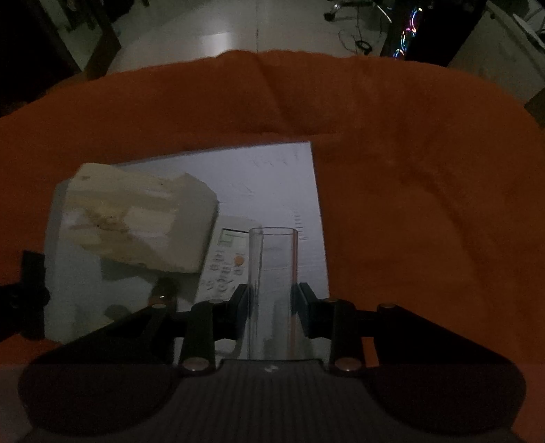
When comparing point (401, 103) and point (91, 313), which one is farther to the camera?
point (401, 103)

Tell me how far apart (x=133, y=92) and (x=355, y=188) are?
14.92 inches

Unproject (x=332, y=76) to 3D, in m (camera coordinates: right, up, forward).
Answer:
(0.092, 0.224, 0.347)

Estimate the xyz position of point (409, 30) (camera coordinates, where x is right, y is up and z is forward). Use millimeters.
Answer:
(524, 742, 687)

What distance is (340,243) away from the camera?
0.920 ft

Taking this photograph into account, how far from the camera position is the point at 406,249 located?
278 millimetres

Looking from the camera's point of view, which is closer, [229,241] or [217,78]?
[229,241]

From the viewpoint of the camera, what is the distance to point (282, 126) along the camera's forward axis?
1.065ft

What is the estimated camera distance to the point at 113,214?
0.602ft

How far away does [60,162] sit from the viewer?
0.315 meters

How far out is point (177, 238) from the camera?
7.69 inches

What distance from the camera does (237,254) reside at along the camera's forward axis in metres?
0.242

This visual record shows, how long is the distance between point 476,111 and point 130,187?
0.538 metres

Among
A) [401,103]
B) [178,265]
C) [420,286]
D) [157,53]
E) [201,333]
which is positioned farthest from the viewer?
[157,53]

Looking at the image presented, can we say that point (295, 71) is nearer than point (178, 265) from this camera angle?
No

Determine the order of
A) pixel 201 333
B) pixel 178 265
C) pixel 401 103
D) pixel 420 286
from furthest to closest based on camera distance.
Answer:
1. pixel 401 103
2. pixel 420 286
3. pixel 178 265
4. pixel 201 333

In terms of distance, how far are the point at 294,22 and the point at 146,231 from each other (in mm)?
1428

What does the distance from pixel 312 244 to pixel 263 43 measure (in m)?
1.158

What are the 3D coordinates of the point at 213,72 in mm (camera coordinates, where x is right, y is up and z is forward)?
(-93, 236, 352)

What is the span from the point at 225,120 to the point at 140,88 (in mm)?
179

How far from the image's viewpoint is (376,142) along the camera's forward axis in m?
0.317

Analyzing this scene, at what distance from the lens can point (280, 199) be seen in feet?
0.878

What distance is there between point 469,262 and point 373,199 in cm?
16.4
